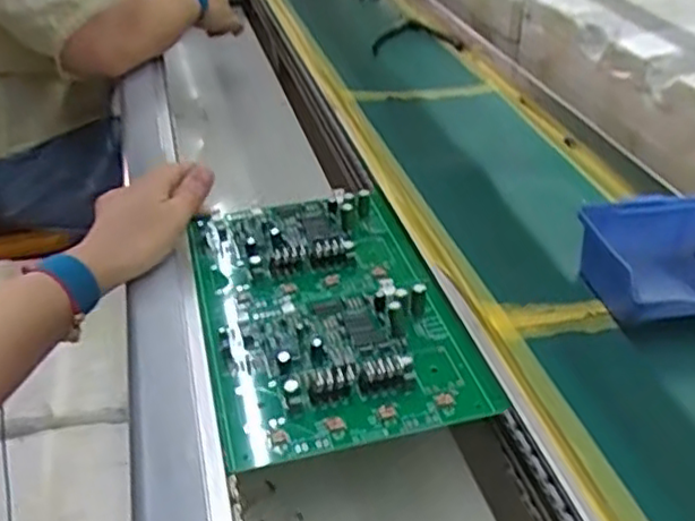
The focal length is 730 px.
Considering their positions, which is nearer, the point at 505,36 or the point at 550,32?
the point at 550,32

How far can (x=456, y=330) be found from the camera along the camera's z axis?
19.10 inches

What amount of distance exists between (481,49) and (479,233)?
0.357m

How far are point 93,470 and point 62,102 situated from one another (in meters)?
0.583

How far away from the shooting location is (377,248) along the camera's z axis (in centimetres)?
57.1

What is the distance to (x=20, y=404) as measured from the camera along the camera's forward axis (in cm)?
74.2

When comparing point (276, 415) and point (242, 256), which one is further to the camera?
point (242, 256)

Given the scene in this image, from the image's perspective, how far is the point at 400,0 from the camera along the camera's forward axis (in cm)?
111.8

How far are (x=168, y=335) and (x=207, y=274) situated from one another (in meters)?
0.077

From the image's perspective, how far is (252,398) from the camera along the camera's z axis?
0.440 metres

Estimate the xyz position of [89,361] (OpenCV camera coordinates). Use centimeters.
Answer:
(-27.8, 10.9, 78.7)

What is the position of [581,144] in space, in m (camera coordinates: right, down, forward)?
(0.224, -0.111, 0.698)

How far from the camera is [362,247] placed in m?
0.564

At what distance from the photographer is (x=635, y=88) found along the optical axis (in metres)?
0.732

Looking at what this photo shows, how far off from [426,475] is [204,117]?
0.730 metres

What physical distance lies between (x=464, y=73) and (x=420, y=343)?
1.759ft

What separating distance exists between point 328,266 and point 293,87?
0.662 meters

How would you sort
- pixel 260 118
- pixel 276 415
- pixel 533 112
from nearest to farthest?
pixel 276 415
pixel 533 112
pixel 260 118

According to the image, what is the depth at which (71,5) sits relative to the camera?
0.832 meters

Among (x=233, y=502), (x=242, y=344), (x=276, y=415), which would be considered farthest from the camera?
(x=242, y=344)

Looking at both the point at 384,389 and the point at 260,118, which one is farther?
the point at 260,118

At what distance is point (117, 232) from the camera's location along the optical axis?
502 mm

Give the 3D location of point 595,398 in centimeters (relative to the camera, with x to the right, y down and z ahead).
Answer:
(14.7, 8.1, 43.0)
